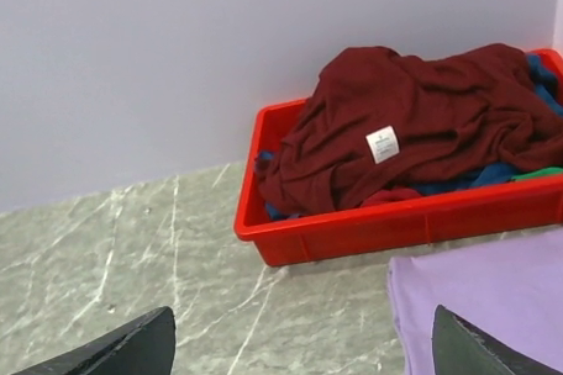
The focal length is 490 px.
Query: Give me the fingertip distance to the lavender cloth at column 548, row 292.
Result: Roughly 391 mm.
